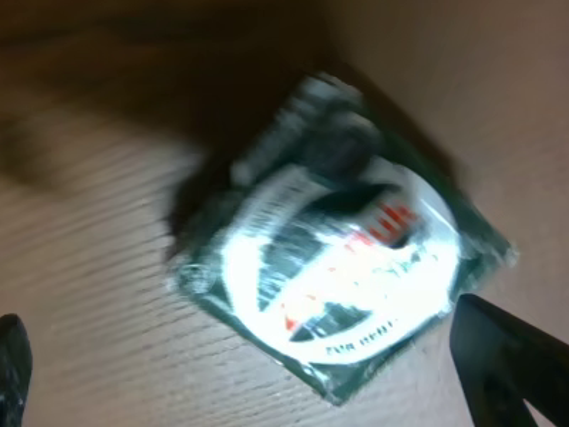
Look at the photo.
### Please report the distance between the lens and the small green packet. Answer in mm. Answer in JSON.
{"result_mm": 110}

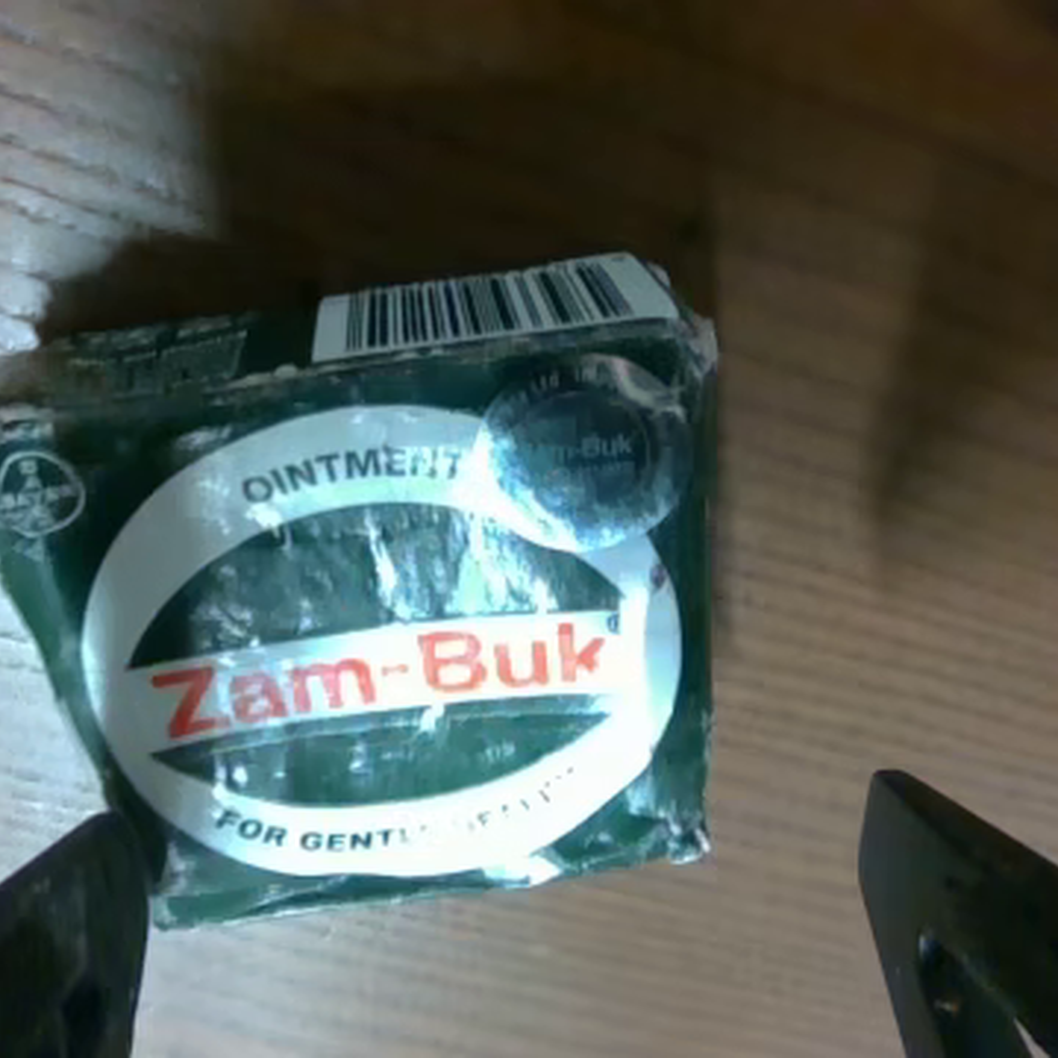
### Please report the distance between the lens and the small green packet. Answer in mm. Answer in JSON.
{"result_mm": 83}

